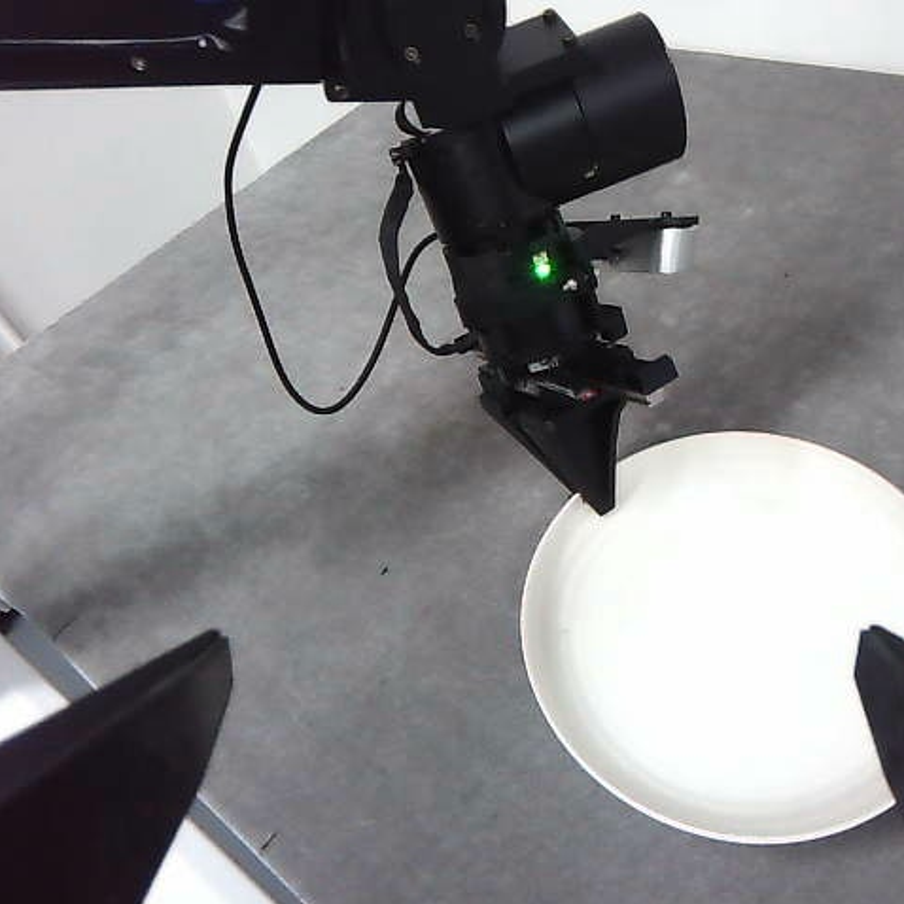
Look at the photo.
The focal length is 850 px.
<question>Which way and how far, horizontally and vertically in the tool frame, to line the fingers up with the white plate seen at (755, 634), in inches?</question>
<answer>Right: 4.2 in, down: 6.7 in.</answer>
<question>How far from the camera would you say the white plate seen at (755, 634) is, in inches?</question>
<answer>16.9 in.</answer>
